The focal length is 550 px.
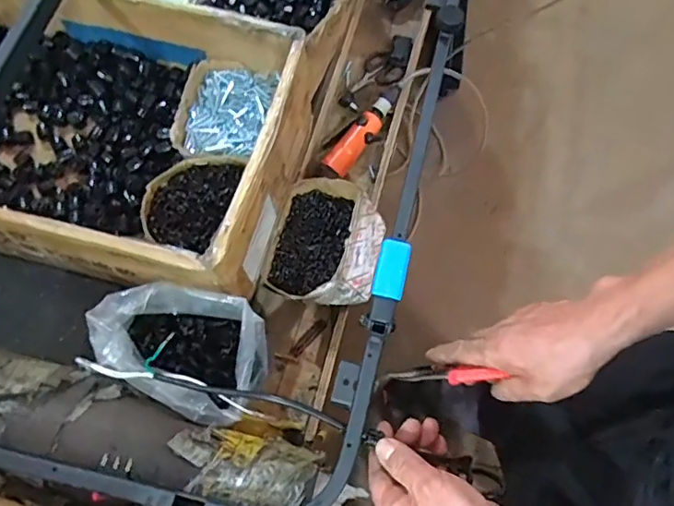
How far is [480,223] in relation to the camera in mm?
1481

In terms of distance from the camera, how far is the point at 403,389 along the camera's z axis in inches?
52.86

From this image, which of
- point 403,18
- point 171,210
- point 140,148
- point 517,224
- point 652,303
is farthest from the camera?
point 517,224

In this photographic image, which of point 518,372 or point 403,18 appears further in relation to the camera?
point 403,18

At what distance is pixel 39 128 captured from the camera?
0.846 metres

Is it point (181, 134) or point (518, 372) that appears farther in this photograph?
point (181, 134)

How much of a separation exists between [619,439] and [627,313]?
0.570 ft

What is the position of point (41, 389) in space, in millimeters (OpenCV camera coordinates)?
(-282, 130, 542)

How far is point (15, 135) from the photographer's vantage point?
33.29 inches

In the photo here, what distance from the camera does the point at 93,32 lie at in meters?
0.846

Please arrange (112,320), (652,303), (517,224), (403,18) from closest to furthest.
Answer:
(652,303) < (112,320) < (403,18) < (517,224)

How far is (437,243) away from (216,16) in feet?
2.918

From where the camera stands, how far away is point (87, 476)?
1.544 feet

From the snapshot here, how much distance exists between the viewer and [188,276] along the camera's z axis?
2.010 ft

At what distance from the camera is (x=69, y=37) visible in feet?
2.794

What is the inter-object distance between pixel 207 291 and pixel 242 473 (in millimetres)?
206

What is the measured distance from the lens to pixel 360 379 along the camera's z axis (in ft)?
1.642

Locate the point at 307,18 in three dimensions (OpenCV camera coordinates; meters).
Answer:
(-0.047, -0.381, 0.897)

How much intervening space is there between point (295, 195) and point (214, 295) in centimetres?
22.7

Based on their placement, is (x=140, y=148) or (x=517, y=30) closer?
(x=140, y=148)

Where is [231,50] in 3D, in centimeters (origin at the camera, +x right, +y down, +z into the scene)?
(-14.6, -28.2, 77.4)

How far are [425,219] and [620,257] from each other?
65.4 cm

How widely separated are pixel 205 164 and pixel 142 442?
0.374 m
